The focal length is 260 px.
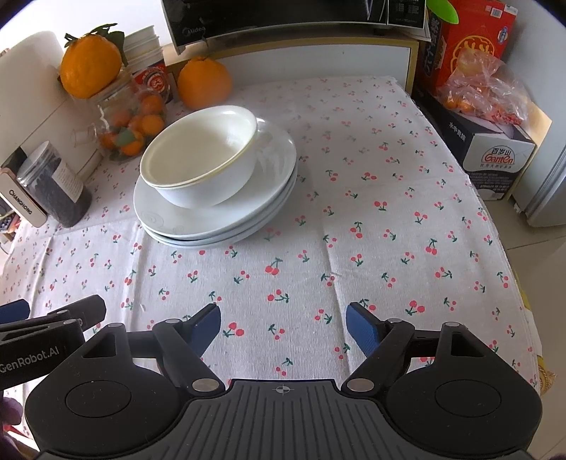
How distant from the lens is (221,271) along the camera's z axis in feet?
0.749

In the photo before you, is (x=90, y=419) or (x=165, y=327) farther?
(x=165, y=327)

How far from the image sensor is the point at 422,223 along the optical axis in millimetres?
232

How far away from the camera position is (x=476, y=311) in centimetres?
17.9

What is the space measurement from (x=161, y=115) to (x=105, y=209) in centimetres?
17.2

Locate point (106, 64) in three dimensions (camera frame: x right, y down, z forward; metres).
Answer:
(-0.231, -0.235, 0.225)

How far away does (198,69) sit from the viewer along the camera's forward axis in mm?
329

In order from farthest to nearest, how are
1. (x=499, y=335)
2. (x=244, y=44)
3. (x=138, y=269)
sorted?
(x=244, y=44), (x=138, y=269), (x=499, y=335)

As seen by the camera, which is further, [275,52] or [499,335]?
[275,52]

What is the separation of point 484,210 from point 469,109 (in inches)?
15.26

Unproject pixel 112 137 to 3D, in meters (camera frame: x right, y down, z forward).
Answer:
(-0.256, -0.160, 0.311)

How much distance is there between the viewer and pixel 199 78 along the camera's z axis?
0.334 metres

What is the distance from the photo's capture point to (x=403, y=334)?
0.261ft

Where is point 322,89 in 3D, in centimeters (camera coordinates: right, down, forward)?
(6.5, -26.3, 39.1)

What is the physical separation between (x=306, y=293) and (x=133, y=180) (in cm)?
27.6

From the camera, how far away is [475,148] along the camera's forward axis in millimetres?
444

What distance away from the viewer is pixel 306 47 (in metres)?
0.383

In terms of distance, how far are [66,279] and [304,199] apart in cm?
30.1

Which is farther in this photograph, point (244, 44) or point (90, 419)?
point (244, 44)

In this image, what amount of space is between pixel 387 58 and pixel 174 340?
56.1 cm

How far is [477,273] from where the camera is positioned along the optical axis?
7.72 inches

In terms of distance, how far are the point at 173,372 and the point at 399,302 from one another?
0.182 m

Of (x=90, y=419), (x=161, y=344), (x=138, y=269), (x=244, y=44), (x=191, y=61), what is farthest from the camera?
(x=244, y=44)
